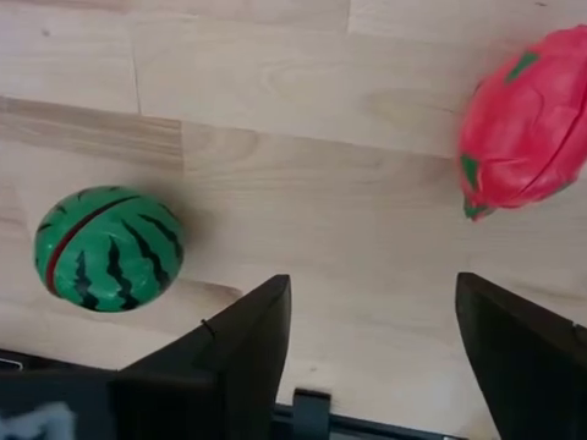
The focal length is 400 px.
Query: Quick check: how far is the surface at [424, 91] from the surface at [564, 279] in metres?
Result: 0.123 metres
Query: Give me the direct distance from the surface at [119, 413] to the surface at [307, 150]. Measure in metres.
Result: 0.163 metres
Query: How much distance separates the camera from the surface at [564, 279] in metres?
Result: 0.190 metres
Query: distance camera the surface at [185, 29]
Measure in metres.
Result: 0.180 metres
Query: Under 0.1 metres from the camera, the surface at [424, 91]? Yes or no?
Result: no
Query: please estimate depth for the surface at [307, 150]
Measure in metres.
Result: 0.192 metres
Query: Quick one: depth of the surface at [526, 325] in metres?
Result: 0.068 metres
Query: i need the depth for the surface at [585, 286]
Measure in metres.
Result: 0.190 metres
